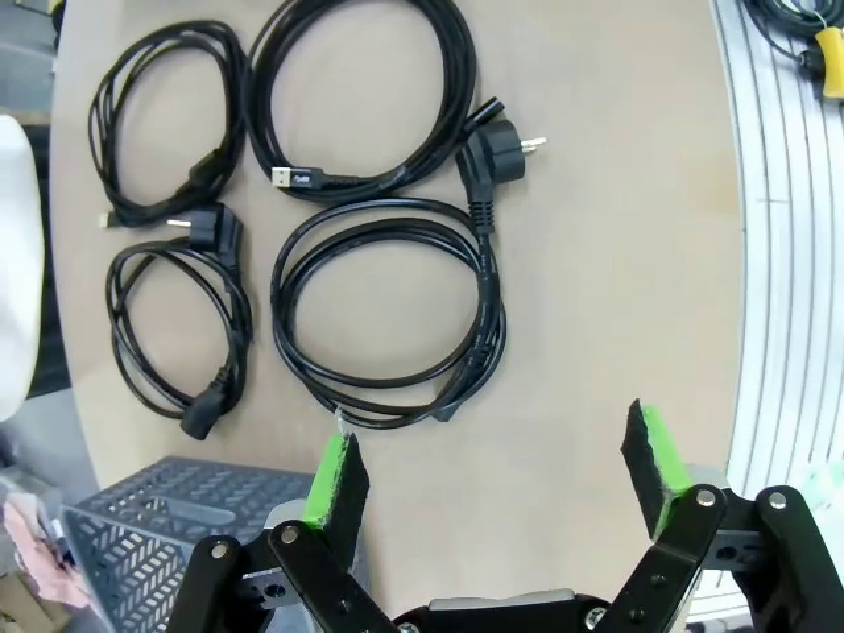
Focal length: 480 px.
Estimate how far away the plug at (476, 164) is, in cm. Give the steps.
Physical size ≈ 3.2 cm
Opposite edges: (458, 153), (505, 181)
Size in the image = √((505 − 458)² + (181 − 153)²) = 55 px
Distance from the camera = focal length × physical size / size in the image = 480 × 3.2 / 55 = 27.9 cm
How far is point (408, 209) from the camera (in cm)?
30.8
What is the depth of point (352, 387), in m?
0.34
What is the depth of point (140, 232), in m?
0.35
